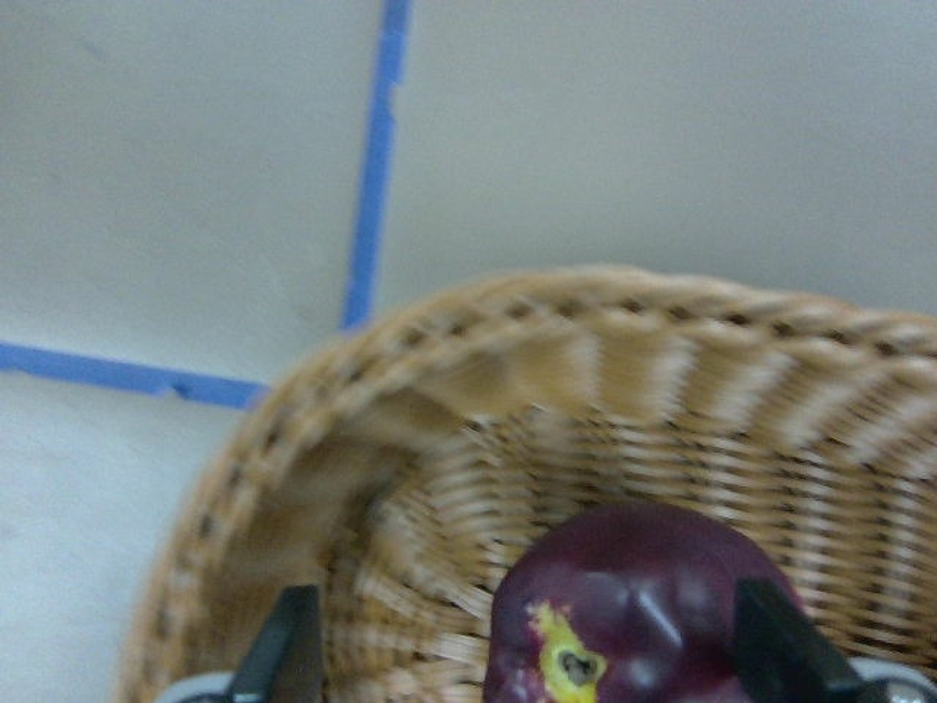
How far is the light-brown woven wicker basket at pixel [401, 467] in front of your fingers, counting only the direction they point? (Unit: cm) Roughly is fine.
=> Around 6 cm to go.
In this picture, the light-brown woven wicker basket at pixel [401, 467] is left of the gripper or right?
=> Should be left.
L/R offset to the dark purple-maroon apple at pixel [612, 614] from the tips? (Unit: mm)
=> Maybe 20 mm right.
